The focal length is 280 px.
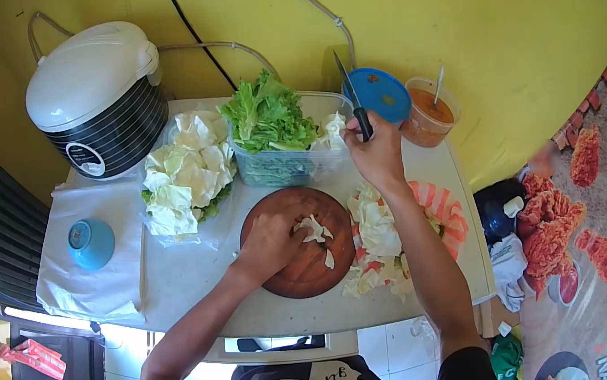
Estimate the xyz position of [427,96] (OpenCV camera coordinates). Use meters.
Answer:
(0.317, -0.229, 0.616)

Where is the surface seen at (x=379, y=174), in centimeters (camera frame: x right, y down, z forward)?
(10.2, -1.9, 36.2)

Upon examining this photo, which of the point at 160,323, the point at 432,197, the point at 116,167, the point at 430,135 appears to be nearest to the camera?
the point at 160,323

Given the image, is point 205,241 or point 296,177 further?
point 296,177

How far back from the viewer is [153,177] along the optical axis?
0.40 m

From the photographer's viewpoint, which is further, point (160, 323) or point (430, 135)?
point (430, 135)

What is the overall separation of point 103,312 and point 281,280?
0.32 meters

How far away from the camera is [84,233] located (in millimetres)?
358

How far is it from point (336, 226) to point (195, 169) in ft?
0.80

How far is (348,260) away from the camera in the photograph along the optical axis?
444 millimetres

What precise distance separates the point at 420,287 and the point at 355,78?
420 millimetres

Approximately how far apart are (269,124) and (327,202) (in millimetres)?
173

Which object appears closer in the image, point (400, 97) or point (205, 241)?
point (205, 241)

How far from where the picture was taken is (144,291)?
1.277 ft

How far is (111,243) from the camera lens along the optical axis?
40.4cm

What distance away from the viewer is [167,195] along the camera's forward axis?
1.234 feet

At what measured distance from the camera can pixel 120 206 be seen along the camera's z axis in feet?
1.47

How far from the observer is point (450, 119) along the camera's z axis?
59.2 centimetres

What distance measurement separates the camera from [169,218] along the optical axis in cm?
38.9

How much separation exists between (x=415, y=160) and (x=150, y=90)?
23.14 inches

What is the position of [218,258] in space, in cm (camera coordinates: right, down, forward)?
(-14.0, 11.4, 43.6)

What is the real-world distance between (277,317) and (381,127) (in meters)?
0.33

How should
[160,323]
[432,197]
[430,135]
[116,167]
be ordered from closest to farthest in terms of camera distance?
[160,323], [116,167], [432,197], [430,135]
